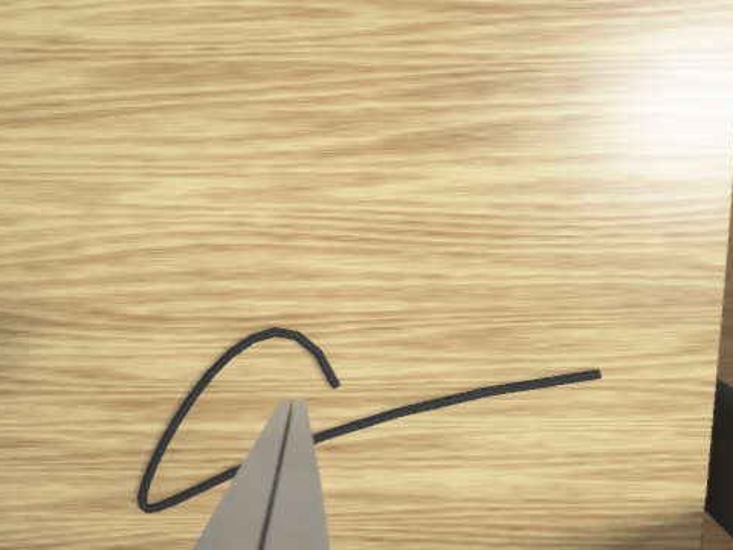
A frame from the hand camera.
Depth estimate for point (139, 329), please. Point (139, 329) lies at roughly 404 mm from the camera.
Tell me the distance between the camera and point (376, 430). Point (376, 430) has a depth from the camera of 420 mm.
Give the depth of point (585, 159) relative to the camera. The z-distance from the camera to point (585, 159) is 391 mm.
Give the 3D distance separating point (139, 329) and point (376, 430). Going straight from point (139, 329) to point (376, 430) covers 166 mm.
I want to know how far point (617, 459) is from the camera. The camera depth at point (617, 459) is 427 mm.
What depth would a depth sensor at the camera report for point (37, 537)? The image puts point (37, 537) at a depth of 429 mm.
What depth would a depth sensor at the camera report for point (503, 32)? From the lens, point (503, 32) is about 377 mm away.
